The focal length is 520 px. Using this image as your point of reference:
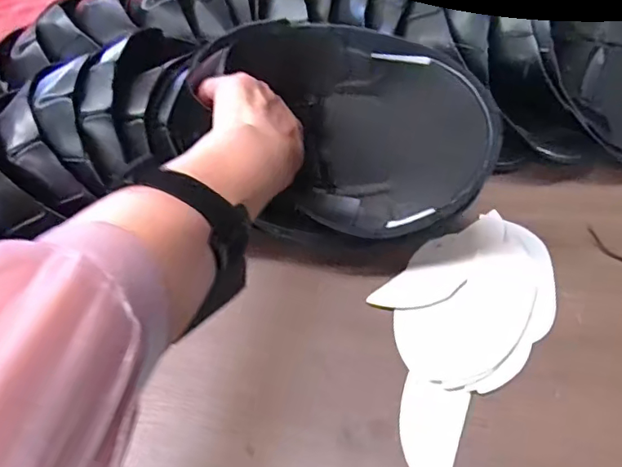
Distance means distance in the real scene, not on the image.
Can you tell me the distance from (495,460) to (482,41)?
360mm

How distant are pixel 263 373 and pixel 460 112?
0.249 m

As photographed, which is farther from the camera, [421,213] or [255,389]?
[421,213]

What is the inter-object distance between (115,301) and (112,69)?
31.0 cm

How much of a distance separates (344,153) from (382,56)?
0.085 meters

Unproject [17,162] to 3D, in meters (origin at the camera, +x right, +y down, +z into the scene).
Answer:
(-0.230, -0.055, 0.408)

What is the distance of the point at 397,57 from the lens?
39.8 cm

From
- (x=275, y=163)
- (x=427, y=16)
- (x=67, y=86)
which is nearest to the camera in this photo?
(x=275, y=163)

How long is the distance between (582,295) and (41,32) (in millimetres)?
583

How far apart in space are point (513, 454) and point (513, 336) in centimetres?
9.0

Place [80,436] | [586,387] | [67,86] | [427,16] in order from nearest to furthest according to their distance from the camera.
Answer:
1. [80,436]
2. [586,387]
3. [67,86]
4. [427,16]

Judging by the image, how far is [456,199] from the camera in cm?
41.6

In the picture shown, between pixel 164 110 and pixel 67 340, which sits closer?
pixel 67 340

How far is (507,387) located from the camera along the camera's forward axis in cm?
37.7

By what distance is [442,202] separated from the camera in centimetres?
42.0

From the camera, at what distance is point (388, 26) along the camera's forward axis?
507 mm

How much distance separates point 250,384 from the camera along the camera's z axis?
15.26 inches

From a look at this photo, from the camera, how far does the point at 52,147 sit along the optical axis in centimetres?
41.7

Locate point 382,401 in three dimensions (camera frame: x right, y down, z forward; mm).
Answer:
(51, 121, 376)

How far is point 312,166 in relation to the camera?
17.89 inches

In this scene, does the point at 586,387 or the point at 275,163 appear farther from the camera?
the point at 586,387

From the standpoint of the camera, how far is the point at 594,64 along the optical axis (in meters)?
0.548

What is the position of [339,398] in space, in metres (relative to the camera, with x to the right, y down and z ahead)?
(0.021, 0.121, 0.381)
